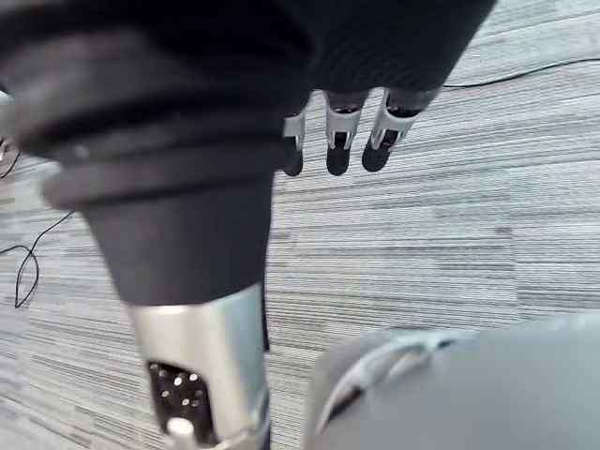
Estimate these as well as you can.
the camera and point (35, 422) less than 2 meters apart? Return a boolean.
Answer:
true
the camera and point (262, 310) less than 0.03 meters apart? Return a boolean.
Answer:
false
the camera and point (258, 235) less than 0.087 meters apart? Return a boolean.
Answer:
true
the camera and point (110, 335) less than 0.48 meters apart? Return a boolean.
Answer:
false
